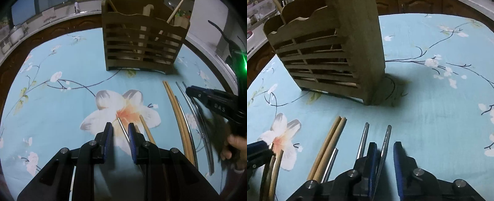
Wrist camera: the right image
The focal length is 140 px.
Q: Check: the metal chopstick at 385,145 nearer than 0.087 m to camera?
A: No
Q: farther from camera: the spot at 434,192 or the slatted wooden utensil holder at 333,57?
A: slatted wooden utensil holder at 333,57
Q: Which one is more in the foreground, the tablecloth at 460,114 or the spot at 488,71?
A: tablecloth at 460,114
